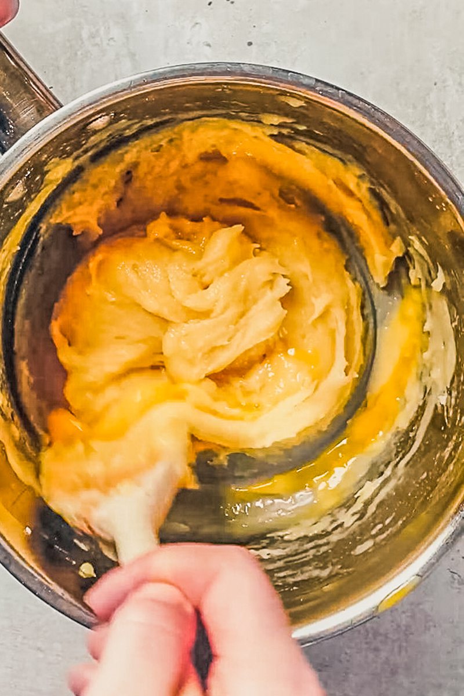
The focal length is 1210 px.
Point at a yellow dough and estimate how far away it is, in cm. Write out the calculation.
Position in the image: (205, 307)
Edge pixels: (69, 519), (309, 147)
Apparent span = √((309 - 69)² + (519 - 147)²) = 443 px
Physical span ≈ 15.0 cm
Depth = focal length · physical span / apparent span = 1210 · 15.0 / 443 = 41.0 cm
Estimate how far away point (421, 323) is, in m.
0.396
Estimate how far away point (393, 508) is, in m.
0.392
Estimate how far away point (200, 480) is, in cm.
41.7
